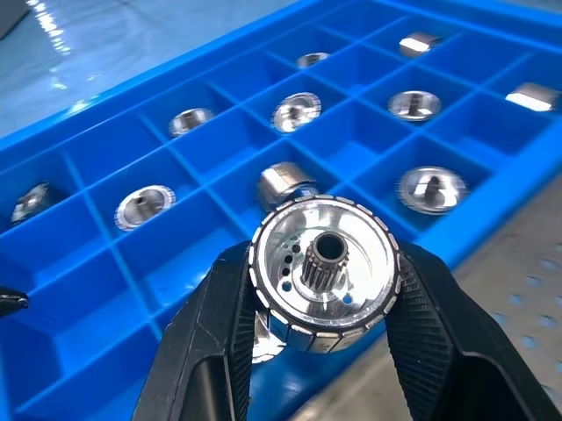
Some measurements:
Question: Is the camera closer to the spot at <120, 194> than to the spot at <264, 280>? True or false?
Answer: false

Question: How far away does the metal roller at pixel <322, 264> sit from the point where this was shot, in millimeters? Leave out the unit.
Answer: 77

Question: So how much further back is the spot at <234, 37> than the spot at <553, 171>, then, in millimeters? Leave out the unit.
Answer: 105

